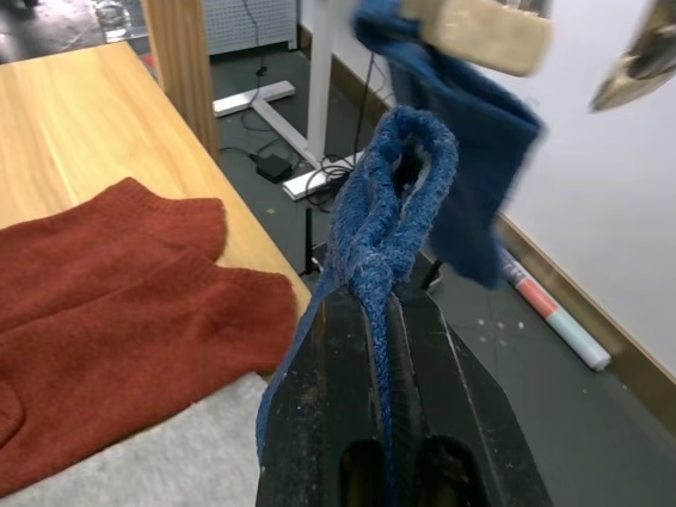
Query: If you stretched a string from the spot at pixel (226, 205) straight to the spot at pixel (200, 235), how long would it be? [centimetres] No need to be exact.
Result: 4
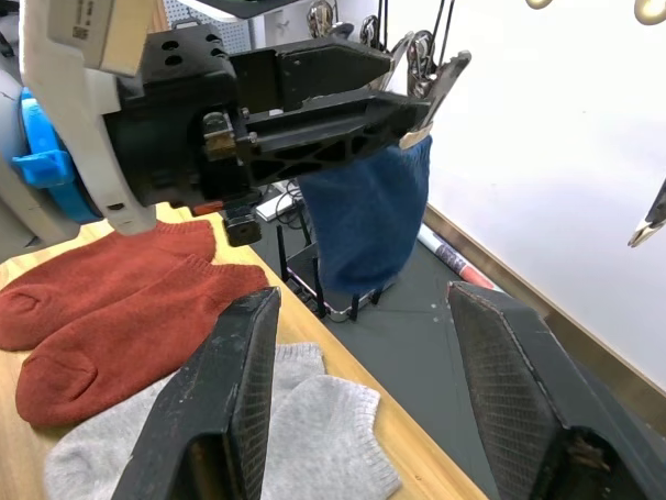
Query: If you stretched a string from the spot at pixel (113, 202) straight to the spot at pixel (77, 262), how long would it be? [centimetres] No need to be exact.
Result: 28
